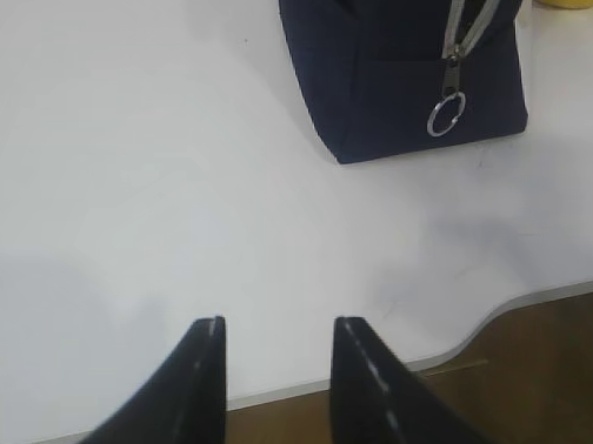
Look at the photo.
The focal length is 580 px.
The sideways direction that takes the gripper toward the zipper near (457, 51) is right.
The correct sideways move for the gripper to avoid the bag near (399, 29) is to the left.
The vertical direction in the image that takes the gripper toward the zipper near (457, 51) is up.
